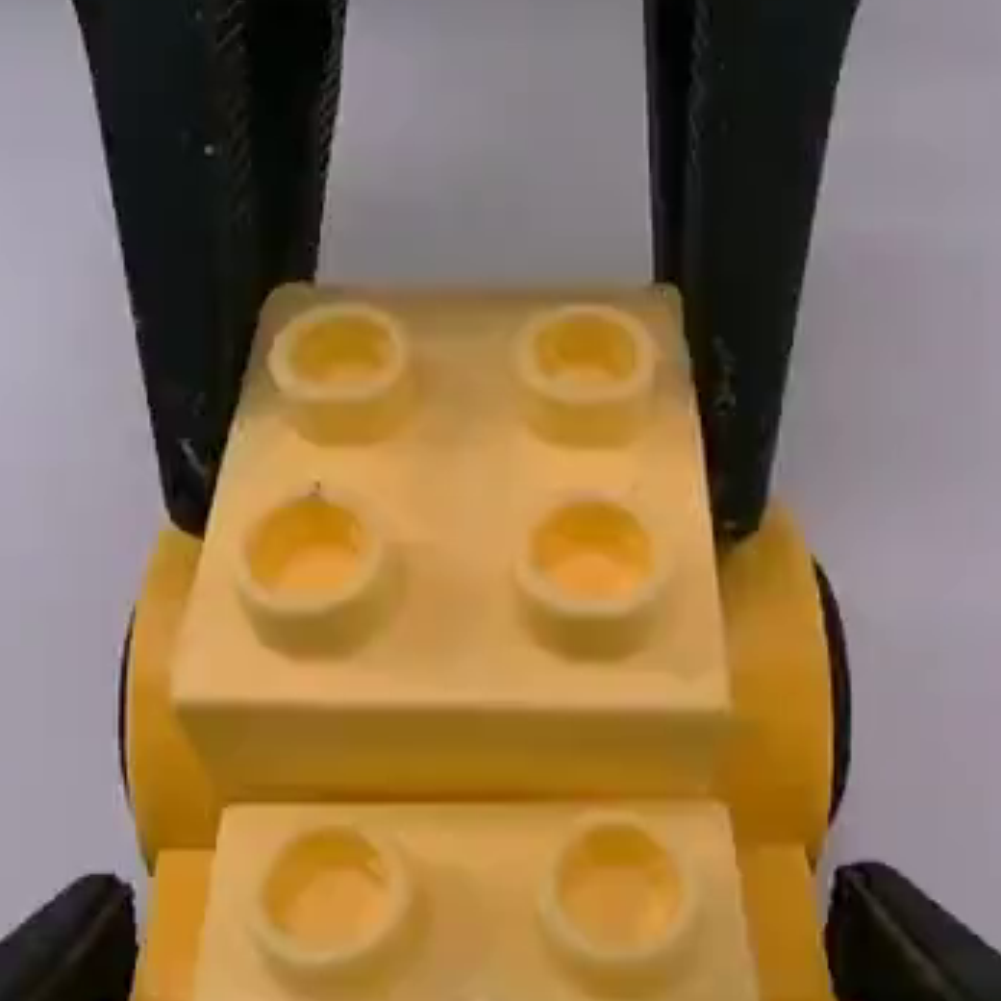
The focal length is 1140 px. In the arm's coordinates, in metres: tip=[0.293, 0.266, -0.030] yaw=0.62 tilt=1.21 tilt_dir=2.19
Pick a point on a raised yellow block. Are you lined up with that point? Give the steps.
Raised yellow block: at (460, 650)
Where the gripper would land if lowered straight down: (493, 935)
Error right in the image ≈ -0.002 m
Error up in the image ≈ 0.001 m
Image right, in the arm's axes = (cos(yaw), sin(yaw)) = (cos(0.62), sin(0.62)) = (0.814, 0.581)
Image up, in the arm's axes = (-sin(yaw), cos(yaw)) = (-0.581, 0.814)
Move = error right * image right + error up * image up = -0.002 * (0.814, 0.581) + 0.001 * (-0.581, 0.814) = (-0.002, 0.000) m
Target = tip + move = (0.293, 0.266) + (-0.002, 0.000) = (0.291, 0.266) m
Distance to move = sqrt((-0.002)^2 + 0.000^2) = 0.002 m
Lined up (within 0.02 m)? 0.002 < 0.02, so yes
